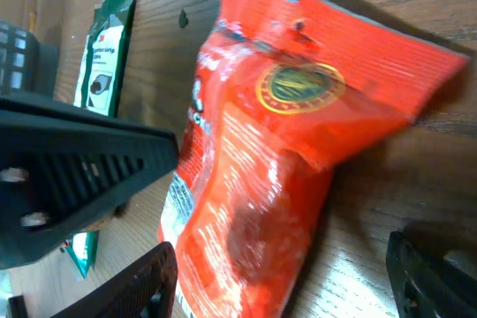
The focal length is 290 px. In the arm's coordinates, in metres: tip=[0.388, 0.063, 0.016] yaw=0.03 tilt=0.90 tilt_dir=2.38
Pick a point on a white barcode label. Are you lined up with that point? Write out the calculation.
White barcode label: pixel (177, 207)
Spot straight below the gripper: (275, 262)
Gap right in the image ≈ -0.056 m
Gap up in the image ≈ 0.018 m
Image right, in the arm's axes = (cos(yaw), sin(yaw)) = (cos(0.03), sin(0.03)) = (1.000, 0.030)
Image up, in the arm's axes = (-sin(yaw), cos(yaw)) = (-0.030, 1.000)
Move = gap right * image right + gap up * image up = -0.056 * (1.000, 0.030) + 0.018 * (-0.030, 1.000) = (-0.057, 0.016) m
Goal = tip + move = (0.388, 0.063) + (-0.057, 0.016) = (0.331, 0.079) m
Length of the move = sqrt((-0.057)^2 + 0.016^2) = 0.059 m
Lined up (within 0.02 m)? 0.059 >= 0.02, so no
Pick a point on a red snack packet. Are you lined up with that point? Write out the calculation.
Red snack packet: pixel (315, 80)
Spot straight below the gripper: (275, 262)
Gap right in the image ≈ 0.017 m
Gap up in the image ≈ 0.060 m
Image right, in the arm's axes = (cos(yaw), sin(yaw)) = (cos(0.03), sin(0.03)) = (1.000, 0.030)
Image up, in the arm's axes = (-sin(yaw), cos(yaw)) = (-0.030, 1.000)
Move = gap right * image right + gap up * image up = 0.017 * (1.000, 0.030) + 0.060 * (-0.030, 1.000) = (0.015, 0.061) m
Goal = tip + move = (0.388, 0.063) + (0.015, 0.061) = (0.403, 0.124) m
Length of the move = sqrt(0.015^2 + 0.061^2) = 0.063 m
Lined up (within 0.02 m)? 0.063 >= 0.02, so no
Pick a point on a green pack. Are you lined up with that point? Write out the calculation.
Green pack: pixel (103, 61)
Spot straight below the gripper: (275, 262)
Gap right in the image ≈ -0.247 m
Gap up in the image ≈ 0.162 m
Image right, in the arm's axes = (cos(yaw), sin(yaw)) = (cos(0.03), sin(0.03)) = (1.000, 0.030)
Image up, in the arm's axes = (-sin(yaw), cos(yaw)) = (-0.030, 1.000)
Move = gap right * image right + gap up * image up = -0.247 * (1.000, 0.030) + 0.162 * (-0.030, 1.000) = (-0.252, 0.155) m
Goal = tip + move = (0.388, 0.063) + (-0.252, 0.155) = (0.136, 0.218) m
Length of the move = sqrt((-0.252)^2 + 0.155^2) = 0.296 m
Lined up (within 0.02 m)? 0.296 >= 0.02, so no
